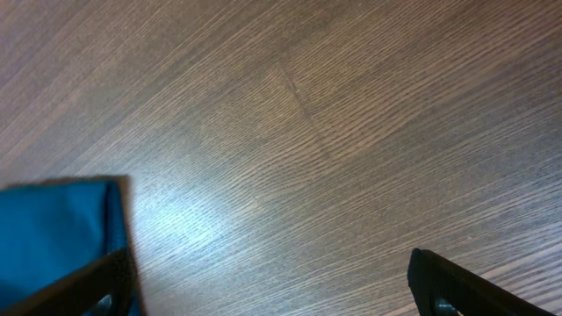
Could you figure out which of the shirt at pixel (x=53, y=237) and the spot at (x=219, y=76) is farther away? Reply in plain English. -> The shirt at pixel (x=53, y=237) lies farther out.
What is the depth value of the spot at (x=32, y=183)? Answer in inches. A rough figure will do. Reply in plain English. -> 13 in.
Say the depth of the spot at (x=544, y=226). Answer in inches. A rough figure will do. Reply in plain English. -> Depth: 8 in.
